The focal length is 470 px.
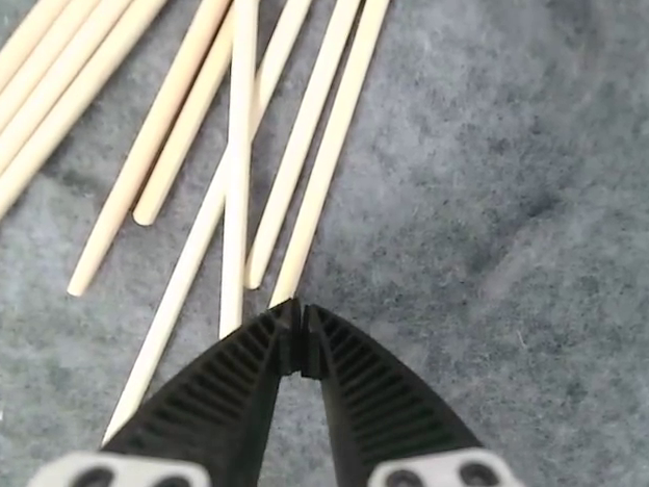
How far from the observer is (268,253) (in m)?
0.13

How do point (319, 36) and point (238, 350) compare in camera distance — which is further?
point (319, 36)

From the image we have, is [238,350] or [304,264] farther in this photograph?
[304,264]

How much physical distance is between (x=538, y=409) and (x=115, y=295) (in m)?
0.13

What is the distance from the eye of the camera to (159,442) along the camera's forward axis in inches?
3.18

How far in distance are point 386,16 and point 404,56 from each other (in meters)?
0.01

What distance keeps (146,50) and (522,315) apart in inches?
5.14

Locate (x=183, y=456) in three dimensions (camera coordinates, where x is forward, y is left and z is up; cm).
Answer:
(7.8, 2.3, -3.5)

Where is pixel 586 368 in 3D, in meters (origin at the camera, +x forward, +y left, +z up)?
(0.143, -0.081, -0.039)

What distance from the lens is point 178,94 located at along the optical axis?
0.13 meters

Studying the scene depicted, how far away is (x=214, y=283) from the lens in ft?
0.45

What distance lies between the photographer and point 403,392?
0.09 m

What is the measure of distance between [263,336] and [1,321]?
79 mm

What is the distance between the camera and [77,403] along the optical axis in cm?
13.8

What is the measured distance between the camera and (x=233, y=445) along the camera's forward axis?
3.13 inches

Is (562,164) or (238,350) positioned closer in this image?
(238,350)

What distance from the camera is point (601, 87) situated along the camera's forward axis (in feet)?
0.43

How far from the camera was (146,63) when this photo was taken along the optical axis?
12.8cm

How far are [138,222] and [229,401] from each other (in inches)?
2.46

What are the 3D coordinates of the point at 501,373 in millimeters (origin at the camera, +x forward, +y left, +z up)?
(142, -54, -39)

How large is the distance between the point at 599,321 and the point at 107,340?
0.479 feet
